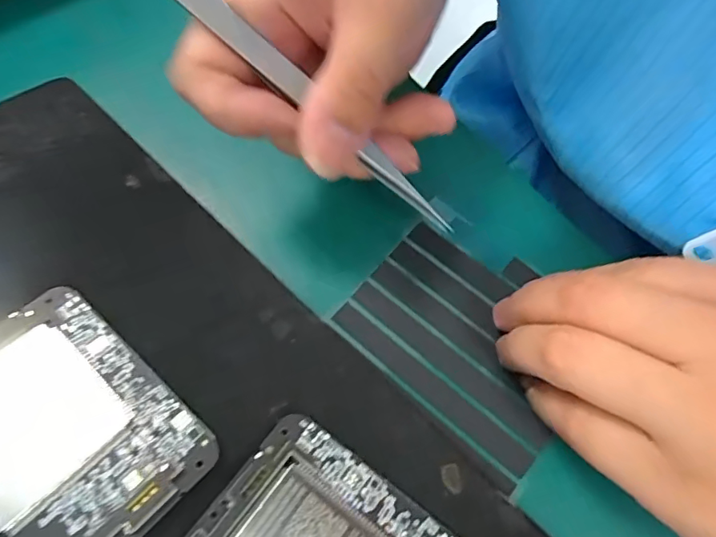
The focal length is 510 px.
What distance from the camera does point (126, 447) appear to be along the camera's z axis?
134 mm

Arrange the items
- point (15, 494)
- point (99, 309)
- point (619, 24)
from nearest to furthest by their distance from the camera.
point (15, 494) → point (99, 309) → point (619, 24)

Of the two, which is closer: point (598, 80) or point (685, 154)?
point (685, 154)

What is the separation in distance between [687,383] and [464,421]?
3.17 inches

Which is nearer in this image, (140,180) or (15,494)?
(15,494)

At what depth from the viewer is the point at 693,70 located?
6.36 inches

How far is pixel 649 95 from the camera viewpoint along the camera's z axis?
174 millimetres

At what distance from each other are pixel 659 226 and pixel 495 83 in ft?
0.504

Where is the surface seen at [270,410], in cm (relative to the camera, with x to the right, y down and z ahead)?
(-2.5, 4.1, 14.7)

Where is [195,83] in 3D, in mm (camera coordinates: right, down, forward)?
(-51, -58, 160)

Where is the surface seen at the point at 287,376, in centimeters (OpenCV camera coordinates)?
(-2.1, 3.2, 15.3)

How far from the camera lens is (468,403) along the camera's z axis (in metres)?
0.191

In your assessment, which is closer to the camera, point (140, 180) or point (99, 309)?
point (99, 309)

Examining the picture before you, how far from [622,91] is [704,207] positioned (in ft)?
0.164

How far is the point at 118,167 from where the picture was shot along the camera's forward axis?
0.184m

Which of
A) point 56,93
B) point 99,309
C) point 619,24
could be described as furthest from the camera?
point 56,93

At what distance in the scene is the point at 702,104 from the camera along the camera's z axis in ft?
0.527

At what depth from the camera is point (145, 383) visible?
0.143m

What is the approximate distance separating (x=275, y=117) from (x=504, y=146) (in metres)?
0.166

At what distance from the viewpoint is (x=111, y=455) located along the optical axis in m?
0.133

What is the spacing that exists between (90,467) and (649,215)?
0.621 feet

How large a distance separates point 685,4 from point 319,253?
6.25 inches

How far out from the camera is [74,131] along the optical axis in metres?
0.189
